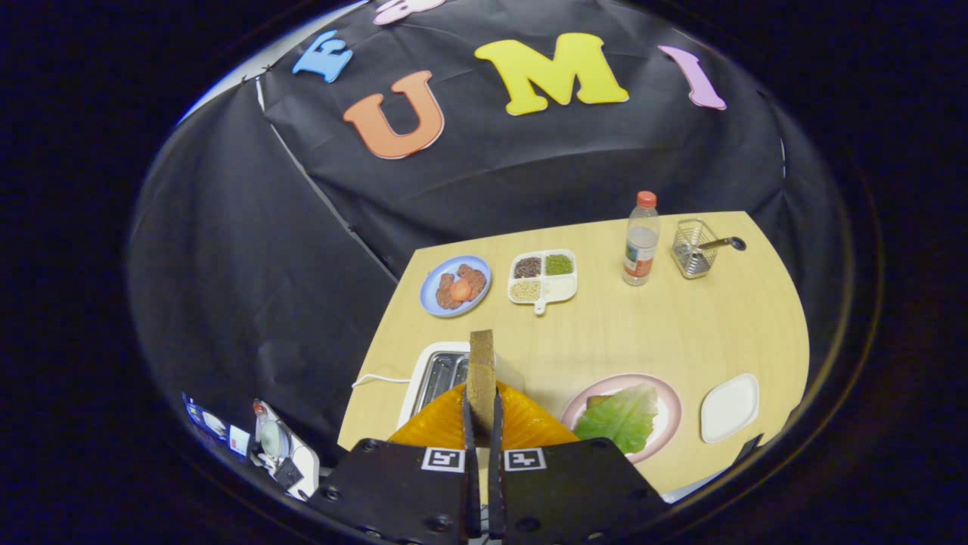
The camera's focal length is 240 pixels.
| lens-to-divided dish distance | 52.1 cm |
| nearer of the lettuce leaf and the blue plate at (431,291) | the lettuce leaf |
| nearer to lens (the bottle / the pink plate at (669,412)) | the pink plate |
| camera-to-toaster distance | 32.1 cm |
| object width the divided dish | 16.1 cm |
